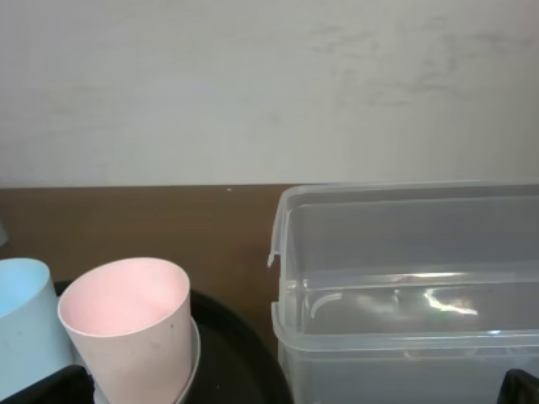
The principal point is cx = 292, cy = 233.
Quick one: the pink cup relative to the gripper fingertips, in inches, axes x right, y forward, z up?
(-4.5, 7.5, -0.6)

